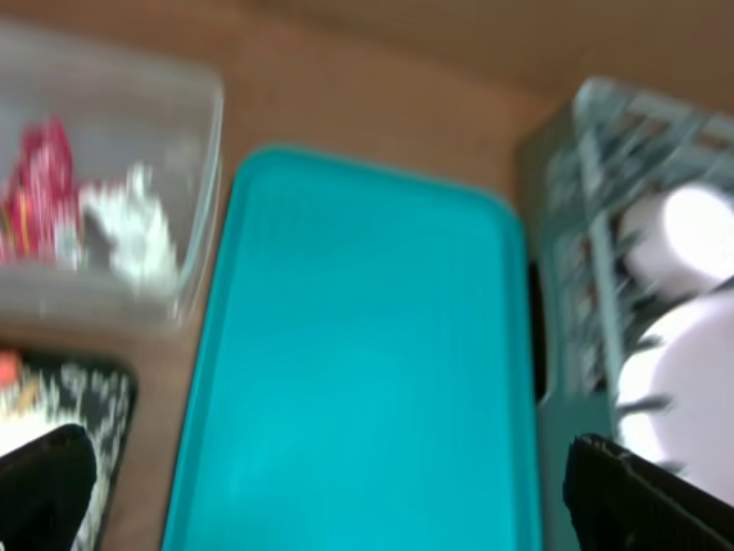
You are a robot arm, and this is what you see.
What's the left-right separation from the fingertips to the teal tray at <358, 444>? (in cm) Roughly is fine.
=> 2 cm to the right
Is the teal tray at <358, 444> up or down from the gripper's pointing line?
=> down
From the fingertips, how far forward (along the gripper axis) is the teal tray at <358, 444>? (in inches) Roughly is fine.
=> 10 in
